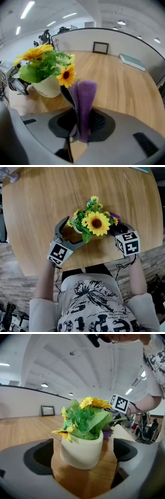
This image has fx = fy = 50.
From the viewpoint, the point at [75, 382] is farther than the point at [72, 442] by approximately 14.1 feet.
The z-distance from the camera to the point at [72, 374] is 10.6 feet.
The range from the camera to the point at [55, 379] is 11.8 feet.
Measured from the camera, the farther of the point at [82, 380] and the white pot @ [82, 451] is the point at [82, 380].
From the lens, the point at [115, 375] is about 7.0 feet away.
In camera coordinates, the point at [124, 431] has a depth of 1.1 feet.
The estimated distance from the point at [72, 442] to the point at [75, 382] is 18.6 feet.
